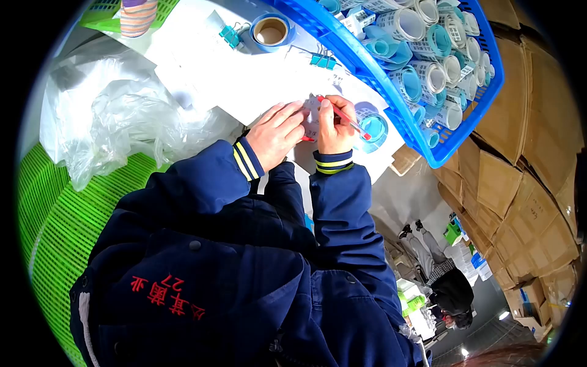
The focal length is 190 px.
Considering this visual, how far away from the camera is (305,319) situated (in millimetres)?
148

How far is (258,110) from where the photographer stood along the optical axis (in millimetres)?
298

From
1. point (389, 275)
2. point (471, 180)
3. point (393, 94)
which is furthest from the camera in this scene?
point (471, 180)

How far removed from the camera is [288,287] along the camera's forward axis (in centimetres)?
16.3

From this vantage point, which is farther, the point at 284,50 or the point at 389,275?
the point at 389,275

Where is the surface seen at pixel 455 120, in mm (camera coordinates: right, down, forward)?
(343, -171, 299)

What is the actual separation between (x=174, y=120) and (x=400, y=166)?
997 millimetres

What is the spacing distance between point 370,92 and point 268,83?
0.187 meters

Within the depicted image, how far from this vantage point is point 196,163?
24.0 cm

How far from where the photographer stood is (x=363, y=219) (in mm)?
314

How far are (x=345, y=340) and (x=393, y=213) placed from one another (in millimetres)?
1900

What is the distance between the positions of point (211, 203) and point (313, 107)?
0.239 metres

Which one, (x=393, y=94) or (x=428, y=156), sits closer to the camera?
(x=393, y=94)

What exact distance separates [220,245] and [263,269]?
0.191ft

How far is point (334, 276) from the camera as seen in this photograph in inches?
9.13

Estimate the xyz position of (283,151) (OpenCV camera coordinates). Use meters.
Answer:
(-0.032, -0.070, 0.286)

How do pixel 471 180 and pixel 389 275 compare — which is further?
pixel 471 180

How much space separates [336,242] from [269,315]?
21.1 cm

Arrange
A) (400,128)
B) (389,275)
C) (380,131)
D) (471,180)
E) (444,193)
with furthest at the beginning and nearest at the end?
1. (444,193)
2. (471,180)
3. (400,128)
4. (380,131)
5. (389,275)

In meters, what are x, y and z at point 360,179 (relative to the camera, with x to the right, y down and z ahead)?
(0.091, -0.027, 0.298)

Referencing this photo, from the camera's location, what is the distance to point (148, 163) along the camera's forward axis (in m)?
0.639

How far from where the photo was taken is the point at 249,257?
0.640 ft

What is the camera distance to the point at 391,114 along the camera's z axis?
0.330 metres
